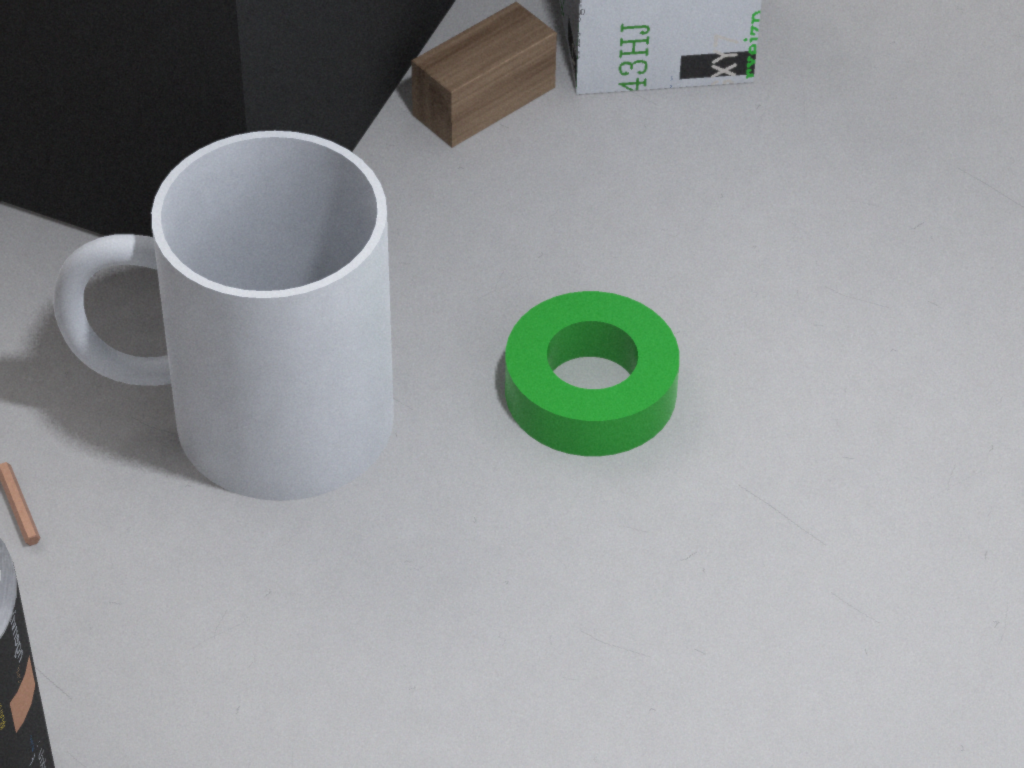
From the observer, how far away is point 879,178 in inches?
42.20

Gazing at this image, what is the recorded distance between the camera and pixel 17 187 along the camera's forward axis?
1.046m

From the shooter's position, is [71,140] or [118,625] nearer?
[118,625]

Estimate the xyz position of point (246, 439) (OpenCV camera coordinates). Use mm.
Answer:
(-89, 19, 943)

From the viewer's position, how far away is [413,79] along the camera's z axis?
1.077 metres

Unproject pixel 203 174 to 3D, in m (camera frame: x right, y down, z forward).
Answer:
(-0.102, -0.069, 0.937)

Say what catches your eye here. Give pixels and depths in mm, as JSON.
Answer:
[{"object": "mug", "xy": [261, 355], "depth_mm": 910}]

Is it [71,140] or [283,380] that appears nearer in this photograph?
[283,380]

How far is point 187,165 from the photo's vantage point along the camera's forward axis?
928mm

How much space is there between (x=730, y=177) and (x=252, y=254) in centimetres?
19.9

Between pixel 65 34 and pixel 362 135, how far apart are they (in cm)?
14.6

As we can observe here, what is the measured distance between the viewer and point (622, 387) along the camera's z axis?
0.976 m

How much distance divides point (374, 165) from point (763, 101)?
0.155 meters

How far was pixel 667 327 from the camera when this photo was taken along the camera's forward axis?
3.263 feet

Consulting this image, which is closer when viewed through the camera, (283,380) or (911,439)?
(283,380)

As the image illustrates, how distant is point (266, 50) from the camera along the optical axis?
0.963 m

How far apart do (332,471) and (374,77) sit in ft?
0.602

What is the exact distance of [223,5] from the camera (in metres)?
0.929
